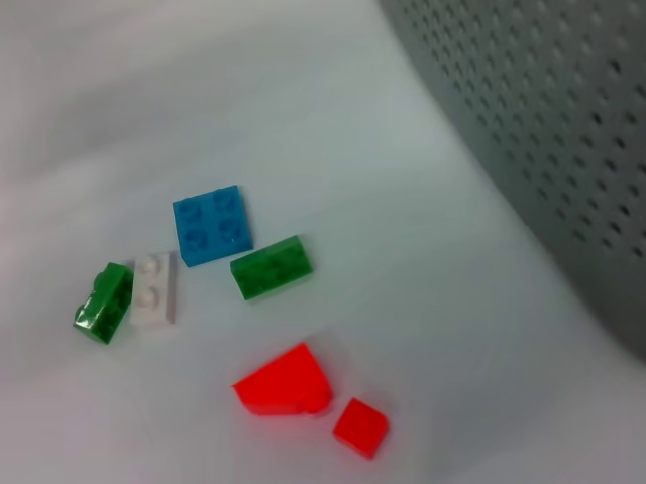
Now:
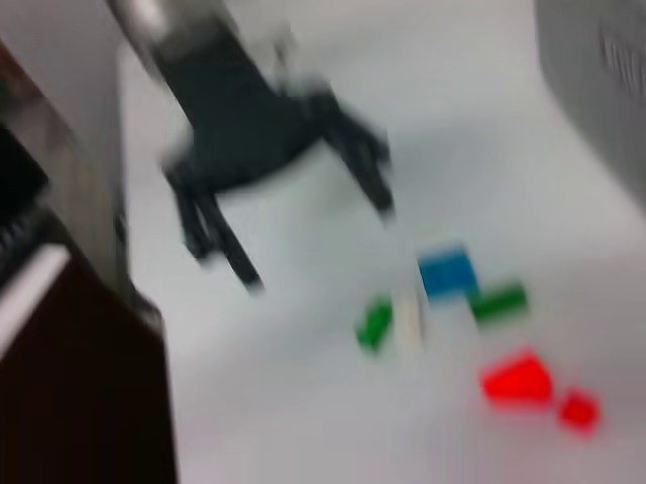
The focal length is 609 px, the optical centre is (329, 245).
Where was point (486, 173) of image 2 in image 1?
[280, 88]
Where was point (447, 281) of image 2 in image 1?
[211, 239]
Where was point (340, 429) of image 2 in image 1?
[36, 458]
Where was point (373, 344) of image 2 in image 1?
[102, 329]
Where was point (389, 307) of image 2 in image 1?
[126, 275]
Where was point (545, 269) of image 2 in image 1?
[340, 223]
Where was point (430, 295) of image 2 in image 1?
[187, 256]
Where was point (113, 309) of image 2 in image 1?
out of view
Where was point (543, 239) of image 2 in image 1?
[342, 181]
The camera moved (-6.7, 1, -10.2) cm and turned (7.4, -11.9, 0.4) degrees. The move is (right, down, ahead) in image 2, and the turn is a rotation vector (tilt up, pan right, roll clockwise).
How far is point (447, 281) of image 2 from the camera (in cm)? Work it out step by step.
In image 1: (211, 239)
Lens distortion: small
Without the rotation = (211, 239) rotated by (-7.4, 11.9, -0.4) degrees = (339, 318)
Parallax in x = 339 - 447 = -108 px
Pixels from centre = 339 - 329 = 10 px
Depth = (focal length * move right - pixels from centre * move ahead) / parallax = (609 * (-6.7) - 10 * (-10.2)) / (-108) = (-4080.3 - (-102)) / (-108) = -3978.3 / (-108) = 36.8 cm
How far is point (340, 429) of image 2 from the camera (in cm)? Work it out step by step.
In image 1: (36, 458)
Lens distortion: small
Without the rotation = (36, 458) rotated by (-7.4, 11.9, -0.4) degrees = (170, 533)
Parallax in x = 170 - 340 = -170 px
Pixels from centre = 170 - 329 = -159 px
Depth = (focal length * move right - pixels from centre * move ahead) / parallax = (609 * (-6.7) - (-159) * (-10.2)) / (-170) = (-4080.3 - 1621.8) / (-170) = -5702.1 / (-170) = 33.5 cm
